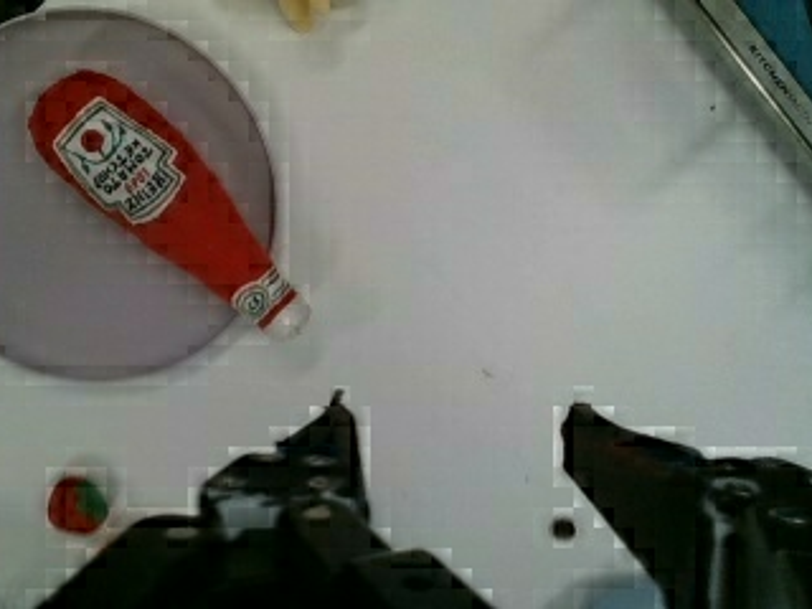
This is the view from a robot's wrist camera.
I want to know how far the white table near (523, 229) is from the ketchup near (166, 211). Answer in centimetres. ~23.6 cm
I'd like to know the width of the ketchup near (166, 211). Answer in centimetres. ~5.8 cm
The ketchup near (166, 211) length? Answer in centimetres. ~20.7 cm
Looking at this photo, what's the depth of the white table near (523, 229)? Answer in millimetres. ~525 mm
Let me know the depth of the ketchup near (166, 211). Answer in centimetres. ~46.6 cm
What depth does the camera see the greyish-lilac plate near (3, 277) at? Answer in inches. ~20.4 in
